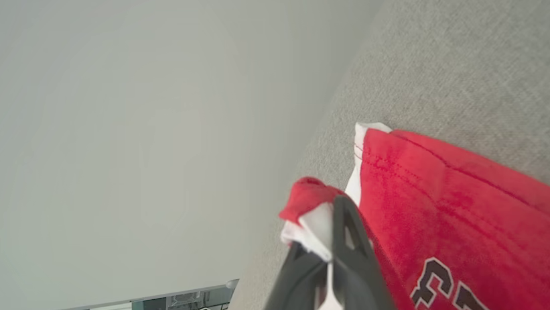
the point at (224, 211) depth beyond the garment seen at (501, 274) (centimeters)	65
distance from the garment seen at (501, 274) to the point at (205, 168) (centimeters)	59
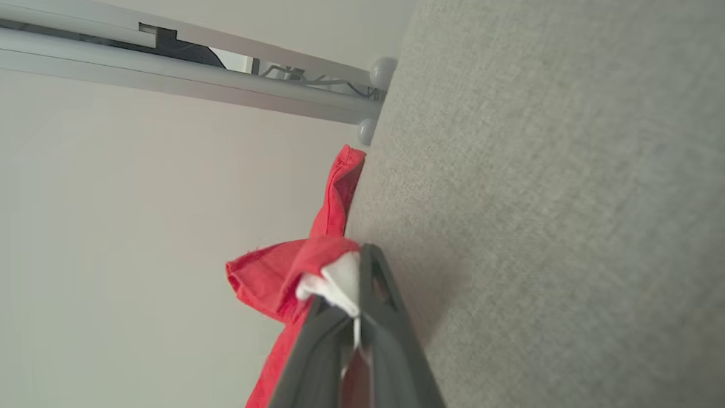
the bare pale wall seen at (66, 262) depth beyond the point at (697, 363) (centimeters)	39
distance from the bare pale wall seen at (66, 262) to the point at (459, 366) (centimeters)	54
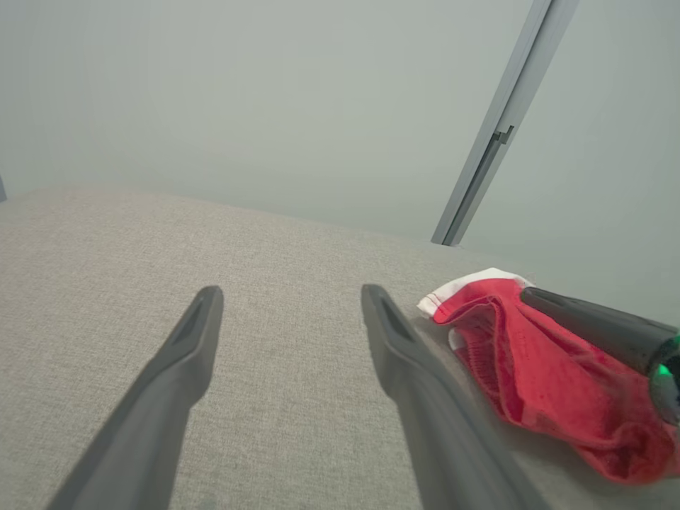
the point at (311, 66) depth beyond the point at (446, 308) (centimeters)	33
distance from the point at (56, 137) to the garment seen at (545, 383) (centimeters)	84
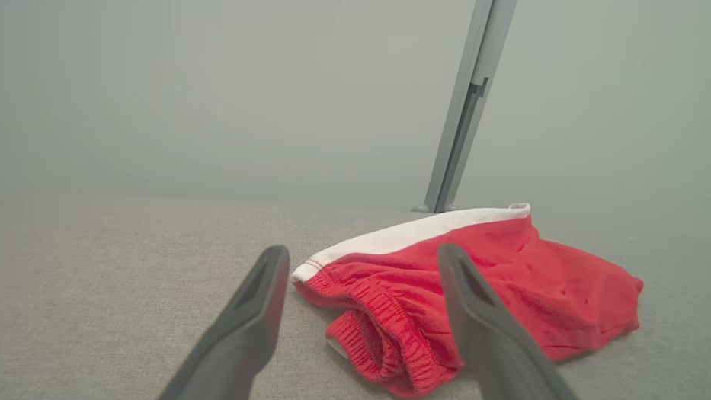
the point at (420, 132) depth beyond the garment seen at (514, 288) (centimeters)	47
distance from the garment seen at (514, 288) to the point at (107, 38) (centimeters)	64
